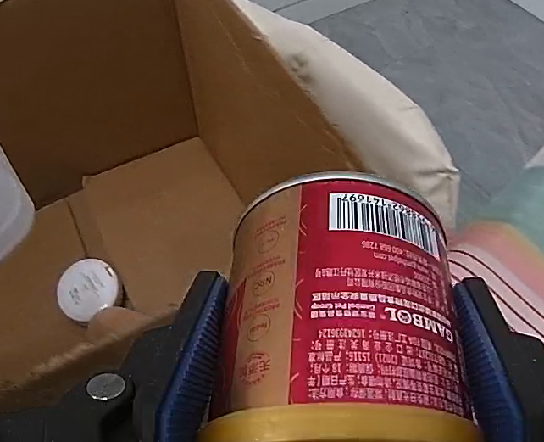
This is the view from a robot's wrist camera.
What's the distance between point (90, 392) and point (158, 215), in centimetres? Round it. 39 cm
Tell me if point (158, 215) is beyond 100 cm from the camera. Nope
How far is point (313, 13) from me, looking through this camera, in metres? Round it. 1.30 m
